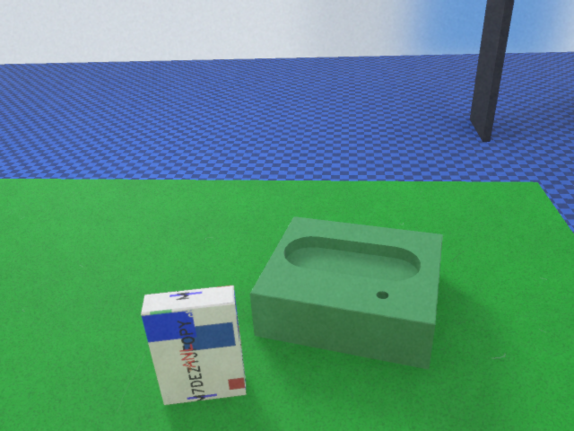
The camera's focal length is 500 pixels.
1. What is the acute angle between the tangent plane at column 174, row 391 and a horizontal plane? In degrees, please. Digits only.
90
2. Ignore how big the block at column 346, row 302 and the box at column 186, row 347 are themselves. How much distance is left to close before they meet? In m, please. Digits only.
0.034
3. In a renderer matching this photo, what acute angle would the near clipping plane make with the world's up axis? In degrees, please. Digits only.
31
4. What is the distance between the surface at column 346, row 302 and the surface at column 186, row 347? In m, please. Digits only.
0.101
